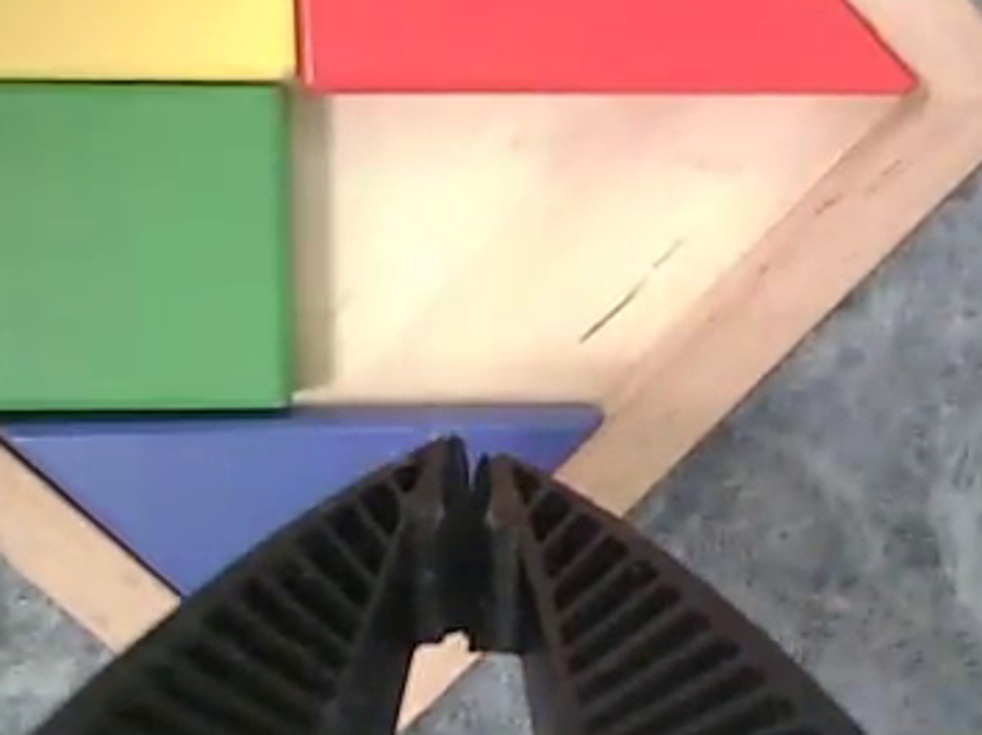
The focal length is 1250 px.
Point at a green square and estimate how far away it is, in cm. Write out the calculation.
Pixel: (120, 209)
Opposite edges: (115, 85), (119, 409)
Apparent size = √((119 − 115)² + (409 − 85)²) = 324 px
True size ≈ 3.6 cm
Distance from the camera = focal length × true size / apparent size = 1250 × 3.6 / 324 = 13.9 cm
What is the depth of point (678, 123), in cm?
14.6
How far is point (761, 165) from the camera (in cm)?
14.8
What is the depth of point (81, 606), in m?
0.144
